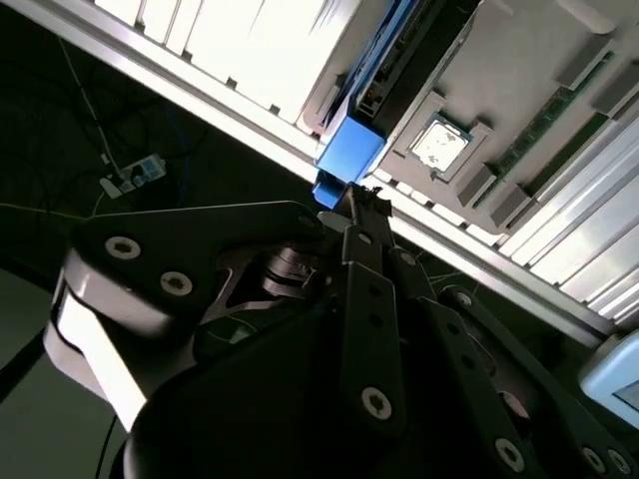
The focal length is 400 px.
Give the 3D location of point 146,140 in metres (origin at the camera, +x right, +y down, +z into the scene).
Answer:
(-0.532, -0.302, 1.218)

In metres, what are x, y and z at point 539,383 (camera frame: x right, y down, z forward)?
(0.055, 0.036, 0.097)

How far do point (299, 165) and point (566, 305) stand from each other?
307 millimetres

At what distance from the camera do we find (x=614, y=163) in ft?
1.053

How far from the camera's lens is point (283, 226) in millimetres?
110

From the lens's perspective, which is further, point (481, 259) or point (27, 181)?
point (27, 181)

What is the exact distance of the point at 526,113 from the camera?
0.990ft

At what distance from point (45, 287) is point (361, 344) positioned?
5.773 feet

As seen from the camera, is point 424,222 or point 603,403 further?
point 603,403

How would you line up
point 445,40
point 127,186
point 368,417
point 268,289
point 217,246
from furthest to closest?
point 127,186
point 445,40
point 268,289
point 217,246
point 368,417

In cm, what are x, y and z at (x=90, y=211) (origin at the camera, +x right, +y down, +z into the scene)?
(-78.7, -9.2, 135.5)

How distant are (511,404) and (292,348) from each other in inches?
2.30

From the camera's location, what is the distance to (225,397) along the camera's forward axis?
2.44 inches

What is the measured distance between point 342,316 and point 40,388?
5.496 feet

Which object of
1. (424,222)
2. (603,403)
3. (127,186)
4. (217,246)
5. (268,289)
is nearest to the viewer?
(217,246)

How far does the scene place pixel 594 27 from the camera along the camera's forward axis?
0.267m

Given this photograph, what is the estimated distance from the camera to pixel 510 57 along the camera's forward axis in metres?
0.283

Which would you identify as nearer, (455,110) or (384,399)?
(384,399)

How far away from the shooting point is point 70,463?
4.120 feet

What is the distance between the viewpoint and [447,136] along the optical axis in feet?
1.002

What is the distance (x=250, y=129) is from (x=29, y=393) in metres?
1.493

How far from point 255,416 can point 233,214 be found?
0.055m

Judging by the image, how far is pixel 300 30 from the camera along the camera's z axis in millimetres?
293
